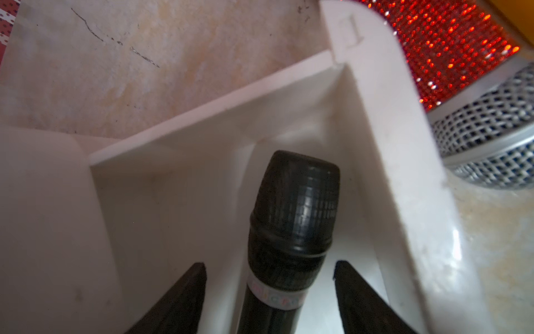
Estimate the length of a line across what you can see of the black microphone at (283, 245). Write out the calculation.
Actual size ~ 3.7 cm
Opposite edges: (248, 240), (326, 253)
Size in the image = sqrt((326 - 248)**2 + (253 - 240)**2) = 79 px
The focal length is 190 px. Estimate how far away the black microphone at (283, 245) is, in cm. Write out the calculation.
Depth = focal length * actual size / size in the image = 190 * 3.7 / 79 = 8.9 cm
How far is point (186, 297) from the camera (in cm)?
7.4
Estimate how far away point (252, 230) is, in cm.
9.0
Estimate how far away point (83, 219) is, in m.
0.077
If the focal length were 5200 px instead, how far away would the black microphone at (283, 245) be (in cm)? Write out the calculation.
Depth = focal length * actual size / size in the image = 5200 * 3.7 / 79 = 243.5 cm
